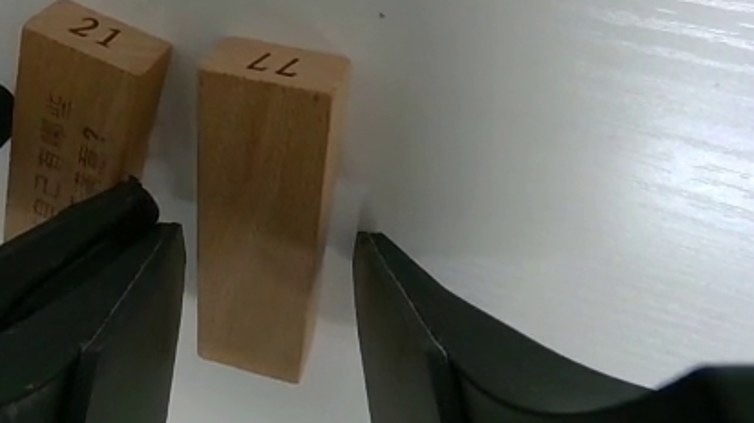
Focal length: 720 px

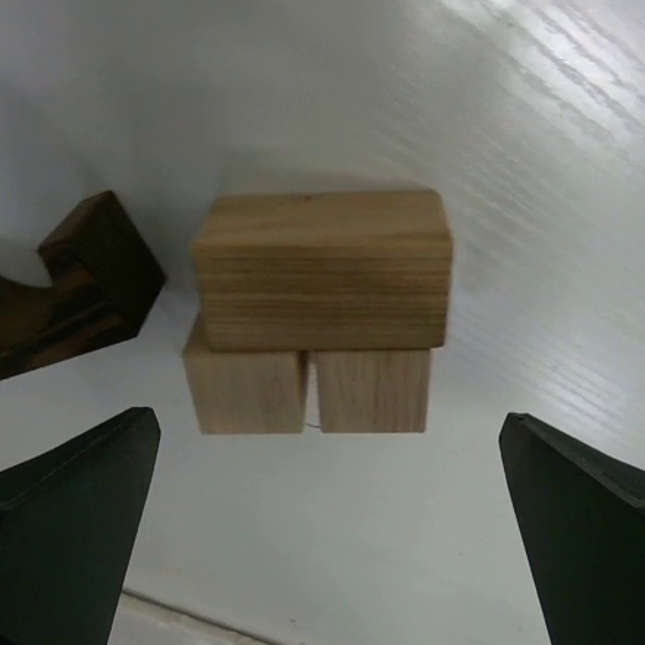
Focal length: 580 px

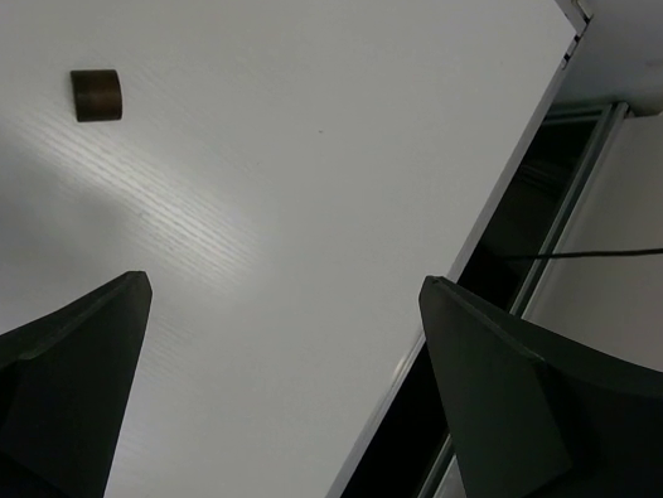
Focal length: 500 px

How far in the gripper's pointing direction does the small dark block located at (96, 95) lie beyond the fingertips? 0.196 meters ahead.
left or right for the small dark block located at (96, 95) Left, judging by the image.
